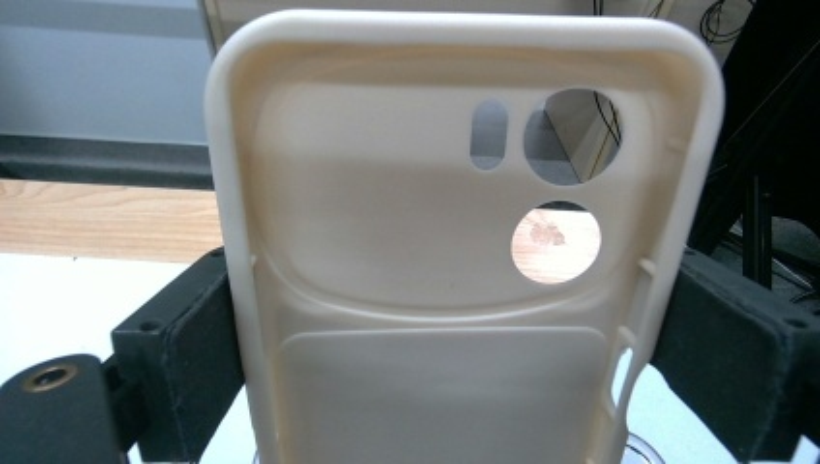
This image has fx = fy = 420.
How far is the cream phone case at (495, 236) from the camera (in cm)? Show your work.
Physical size ~ 8.6 cm
Opposite edges: (225, 236), (685, 236)
Apparent size = 685 - 225 = 460 px
Distance = focal length * physical size / apparent size = 420 * 8.6 / 460 = 7.9 cm
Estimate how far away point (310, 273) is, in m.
0.087
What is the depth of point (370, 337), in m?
0.090
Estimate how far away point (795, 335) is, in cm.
6.3
